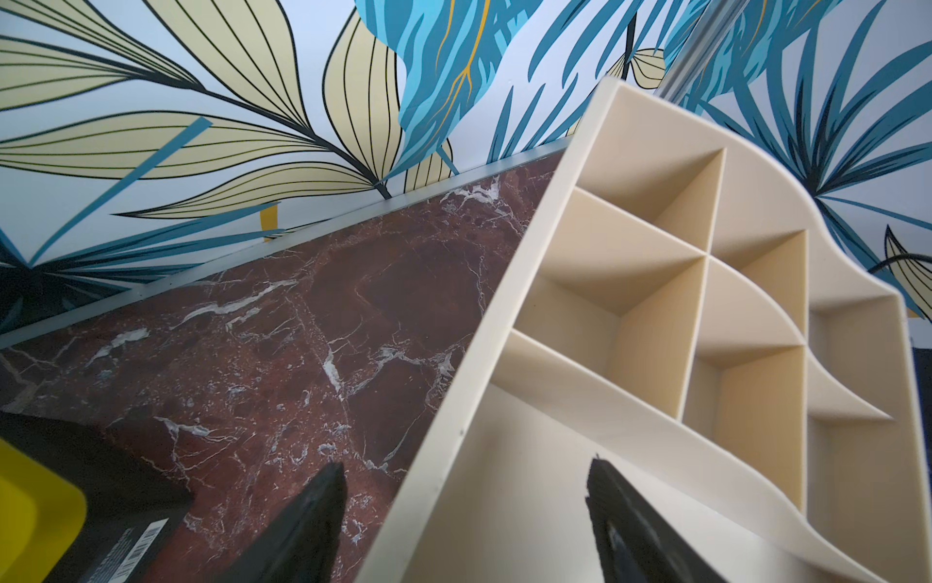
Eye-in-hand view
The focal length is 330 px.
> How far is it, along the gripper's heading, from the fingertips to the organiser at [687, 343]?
Approx. 1.3 in.
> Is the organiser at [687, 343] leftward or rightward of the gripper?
Right.
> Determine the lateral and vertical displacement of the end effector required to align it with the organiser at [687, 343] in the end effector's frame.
Right: 3.1 in, up: 0.8 in.
